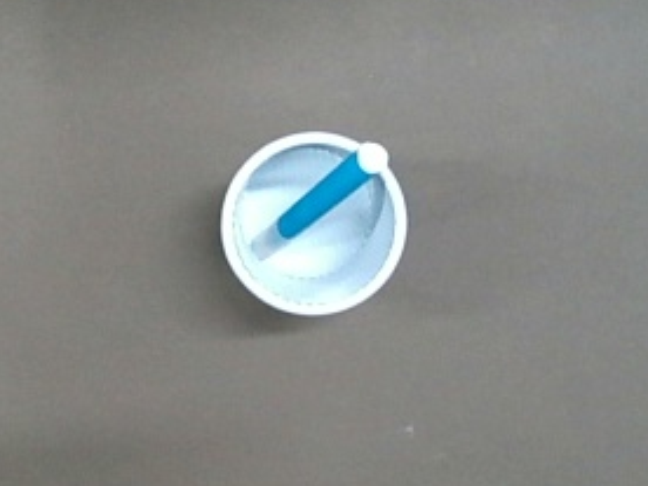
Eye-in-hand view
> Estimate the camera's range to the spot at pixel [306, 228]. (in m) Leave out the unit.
0.51
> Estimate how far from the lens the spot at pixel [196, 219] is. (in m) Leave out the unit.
0.55
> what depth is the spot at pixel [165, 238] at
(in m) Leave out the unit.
0.55
